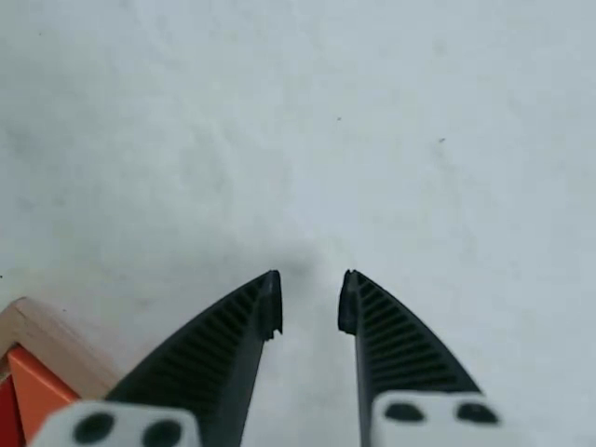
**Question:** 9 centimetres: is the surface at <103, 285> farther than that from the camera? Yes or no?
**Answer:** yes

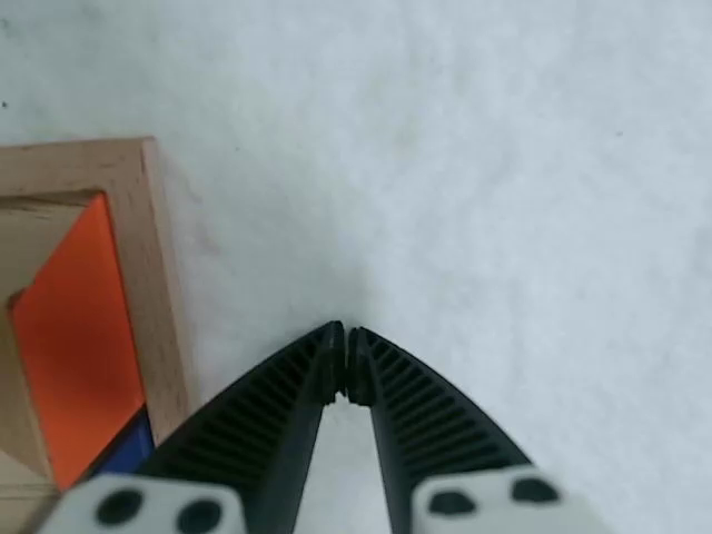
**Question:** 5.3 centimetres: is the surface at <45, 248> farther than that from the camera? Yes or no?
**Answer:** yes

